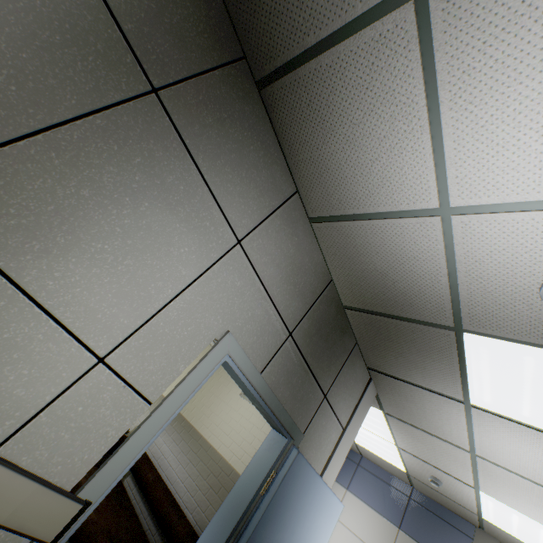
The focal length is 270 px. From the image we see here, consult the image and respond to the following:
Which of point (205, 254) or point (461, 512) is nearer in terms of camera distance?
point (205, 254)

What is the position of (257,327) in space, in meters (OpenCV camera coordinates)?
(-0.10, 0.41, 1.99)

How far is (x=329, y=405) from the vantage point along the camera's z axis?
2.76 metres

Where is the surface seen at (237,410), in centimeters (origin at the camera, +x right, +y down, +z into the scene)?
(-49, 197, 385)

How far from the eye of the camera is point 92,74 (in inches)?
46.7

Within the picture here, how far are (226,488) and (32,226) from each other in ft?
10.9

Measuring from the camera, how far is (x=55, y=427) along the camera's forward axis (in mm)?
1206

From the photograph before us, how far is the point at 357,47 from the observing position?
1.31 metres

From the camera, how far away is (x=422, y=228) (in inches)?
66.7

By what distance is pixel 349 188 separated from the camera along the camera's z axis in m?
1.83

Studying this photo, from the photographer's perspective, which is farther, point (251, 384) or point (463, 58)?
point (251, 384)

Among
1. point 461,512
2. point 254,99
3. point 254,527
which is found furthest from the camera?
point 461,512

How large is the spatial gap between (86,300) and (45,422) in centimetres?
55

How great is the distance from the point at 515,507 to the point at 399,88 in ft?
15.2

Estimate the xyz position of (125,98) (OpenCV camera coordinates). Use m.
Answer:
(-0.69, -0.82, 1.28)

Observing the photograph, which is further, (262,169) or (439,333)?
(439,333)

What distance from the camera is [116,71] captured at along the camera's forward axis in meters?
1.25

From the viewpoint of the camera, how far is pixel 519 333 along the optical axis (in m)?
1.74

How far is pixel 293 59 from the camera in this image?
1.54 meters

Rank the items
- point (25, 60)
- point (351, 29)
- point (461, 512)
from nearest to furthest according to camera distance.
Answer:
point (25, 60) → point (351, 29) → point (461, 512)

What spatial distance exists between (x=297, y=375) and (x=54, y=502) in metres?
1.66

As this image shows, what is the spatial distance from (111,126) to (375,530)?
6.71m

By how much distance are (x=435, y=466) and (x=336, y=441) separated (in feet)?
6.60
